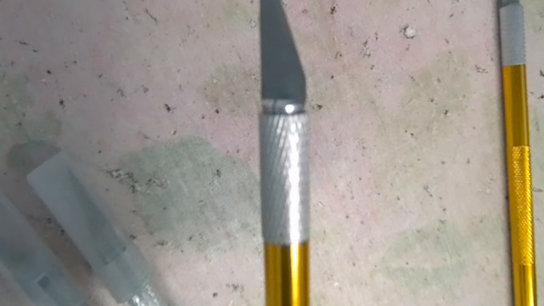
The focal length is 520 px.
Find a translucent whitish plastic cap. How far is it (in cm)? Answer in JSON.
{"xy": [110, 251], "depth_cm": 13.6}
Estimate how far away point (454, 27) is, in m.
0.177
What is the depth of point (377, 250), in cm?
16.8
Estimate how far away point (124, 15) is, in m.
0.142
